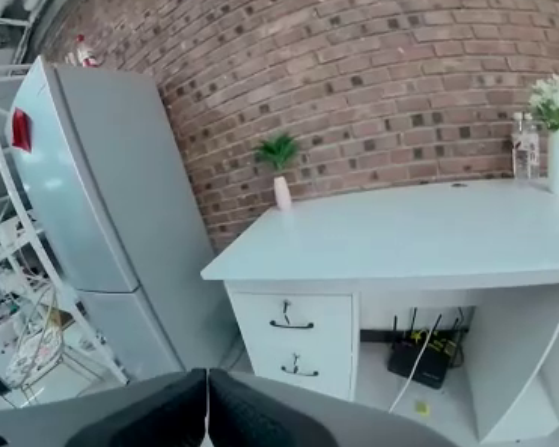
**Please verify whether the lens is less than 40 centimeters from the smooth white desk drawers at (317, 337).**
No.

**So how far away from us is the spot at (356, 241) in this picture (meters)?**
0.575 meters from the camera.

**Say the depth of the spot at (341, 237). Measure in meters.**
Around 0.613 meters.

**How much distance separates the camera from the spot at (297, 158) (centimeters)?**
98.4 centimeters or so.

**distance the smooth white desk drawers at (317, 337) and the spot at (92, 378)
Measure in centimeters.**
About 153.3 centimeters, straight-line.

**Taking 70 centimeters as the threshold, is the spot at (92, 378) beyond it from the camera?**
Yes.

